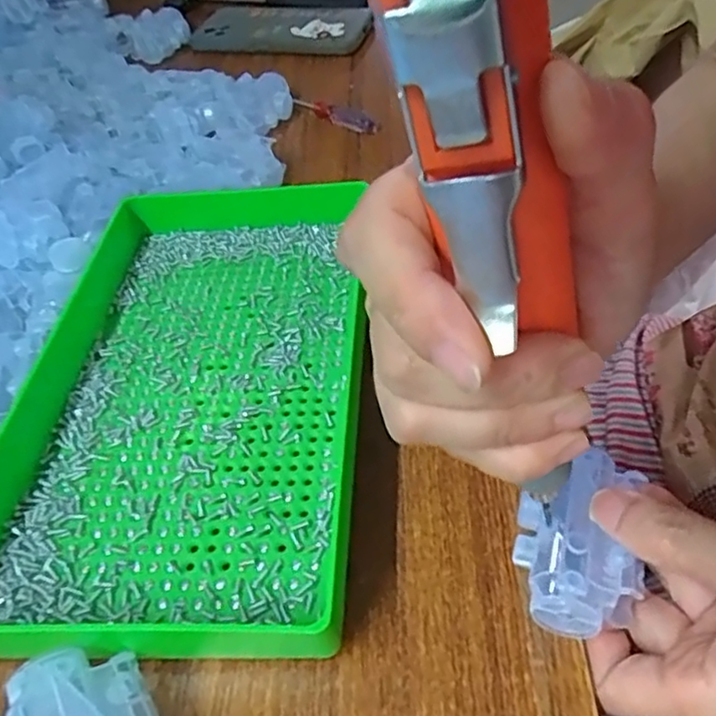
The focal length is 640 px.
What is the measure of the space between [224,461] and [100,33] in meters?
0.49

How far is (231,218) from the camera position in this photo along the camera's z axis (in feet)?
1.26

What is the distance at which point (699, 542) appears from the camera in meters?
0.20

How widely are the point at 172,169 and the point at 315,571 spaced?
0.29 meters

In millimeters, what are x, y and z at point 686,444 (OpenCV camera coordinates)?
(187, 49, 356)

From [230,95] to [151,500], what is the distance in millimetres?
319

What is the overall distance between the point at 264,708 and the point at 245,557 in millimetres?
52

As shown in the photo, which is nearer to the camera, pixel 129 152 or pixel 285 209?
pixel 285 209

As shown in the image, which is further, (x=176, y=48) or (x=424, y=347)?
(x=176, y=48)

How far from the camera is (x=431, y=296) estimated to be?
0.14 m

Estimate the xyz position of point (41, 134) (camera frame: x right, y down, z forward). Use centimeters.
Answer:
(-21.8, -15.6, 45.1)

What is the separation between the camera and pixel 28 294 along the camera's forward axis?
0.36 m

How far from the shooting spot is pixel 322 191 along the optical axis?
0.36 meters

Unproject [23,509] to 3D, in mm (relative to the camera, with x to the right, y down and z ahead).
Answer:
(-139, 63, 283)

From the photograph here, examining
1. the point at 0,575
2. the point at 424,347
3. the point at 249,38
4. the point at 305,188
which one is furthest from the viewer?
the point at 249,38

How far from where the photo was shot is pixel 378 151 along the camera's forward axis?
0.45 meters

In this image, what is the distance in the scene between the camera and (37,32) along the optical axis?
0.58 m

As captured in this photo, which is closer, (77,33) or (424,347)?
(424,347)

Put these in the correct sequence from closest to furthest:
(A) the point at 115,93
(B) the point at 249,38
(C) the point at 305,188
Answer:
(C) the point at 305,188 < (A) the point at 115,93 < (B) the point at 249,38

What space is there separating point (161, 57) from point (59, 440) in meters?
0.41

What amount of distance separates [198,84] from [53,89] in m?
0.12

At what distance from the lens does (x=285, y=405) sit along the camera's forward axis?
0.991 feet

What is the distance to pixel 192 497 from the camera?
0.906 feet
